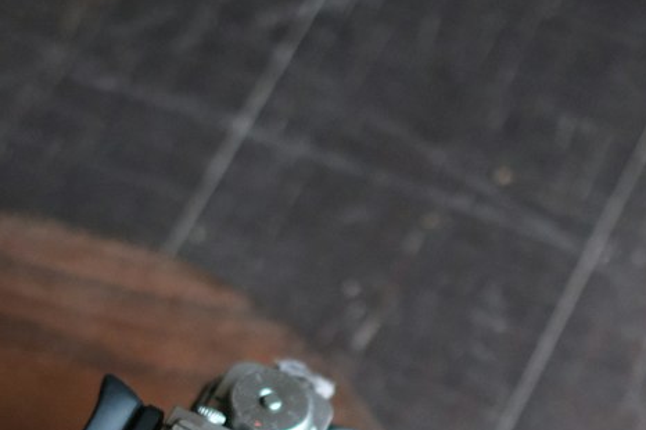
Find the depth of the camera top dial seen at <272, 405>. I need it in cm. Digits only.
63.9
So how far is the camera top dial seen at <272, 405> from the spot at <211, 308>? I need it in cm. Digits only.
12.6
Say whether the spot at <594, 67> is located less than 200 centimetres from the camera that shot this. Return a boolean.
True
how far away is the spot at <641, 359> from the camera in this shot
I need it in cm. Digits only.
85.0
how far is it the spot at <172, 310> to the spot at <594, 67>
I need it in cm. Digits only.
21.4
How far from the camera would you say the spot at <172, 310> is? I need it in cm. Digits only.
75.8
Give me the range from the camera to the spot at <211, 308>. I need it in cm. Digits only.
76.0
